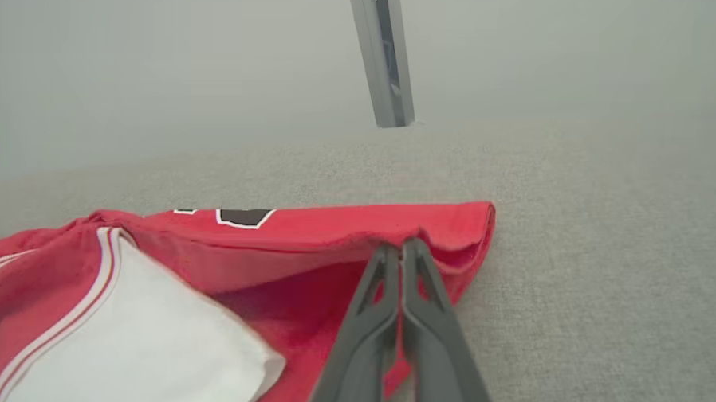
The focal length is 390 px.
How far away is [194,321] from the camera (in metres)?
0.161

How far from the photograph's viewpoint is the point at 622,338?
15.3cm

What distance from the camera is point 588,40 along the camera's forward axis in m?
0.548

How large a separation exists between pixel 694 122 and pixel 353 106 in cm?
48.5

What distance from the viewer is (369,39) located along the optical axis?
61.4 cm

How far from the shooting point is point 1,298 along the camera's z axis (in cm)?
20.3

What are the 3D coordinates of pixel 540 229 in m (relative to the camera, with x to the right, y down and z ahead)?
(0.103, 0.016, 0.215)

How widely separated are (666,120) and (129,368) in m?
0.386

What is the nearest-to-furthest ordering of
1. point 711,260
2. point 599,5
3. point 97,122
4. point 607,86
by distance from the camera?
point 711,260 → point 599,5 → point 607,86 → point 97,122

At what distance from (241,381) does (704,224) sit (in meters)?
0.241

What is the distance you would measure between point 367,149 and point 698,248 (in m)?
0.245

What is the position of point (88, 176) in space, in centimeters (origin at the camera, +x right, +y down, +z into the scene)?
(-28.1, -2.5, 43.6)

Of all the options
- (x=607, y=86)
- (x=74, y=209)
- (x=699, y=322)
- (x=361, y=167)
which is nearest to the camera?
(x=699, y=322)

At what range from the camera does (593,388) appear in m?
0.139

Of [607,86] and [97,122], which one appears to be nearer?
[607,86]

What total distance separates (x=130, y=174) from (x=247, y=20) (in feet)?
1.092

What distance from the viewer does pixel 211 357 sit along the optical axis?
0.147 meters

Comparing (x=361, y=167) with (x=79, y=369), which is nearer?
(x=79, y=369)

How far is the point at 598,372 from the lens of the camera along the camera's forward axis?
0.144m

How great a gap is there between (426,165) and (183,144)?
1.986 ft

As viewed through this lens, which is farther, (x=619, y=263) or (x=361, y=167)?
(x=361, y=167)

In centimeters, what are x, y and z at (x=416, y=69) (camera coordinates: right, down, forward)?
(9.3, -20.9, 62.8)

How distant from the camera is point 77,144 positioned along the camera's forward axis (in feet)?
2.679
